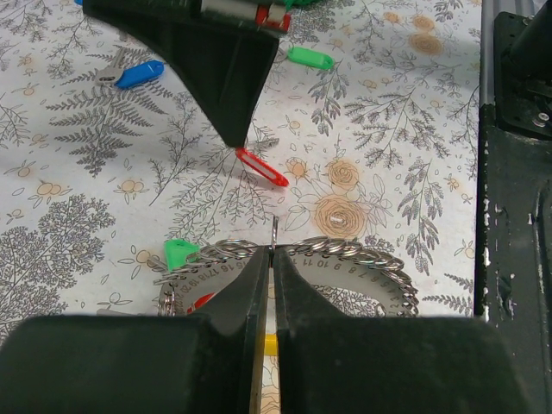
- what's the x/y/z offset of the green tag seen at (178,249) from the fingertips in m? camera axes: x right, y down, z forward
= -0.062, 0.007, 0.074
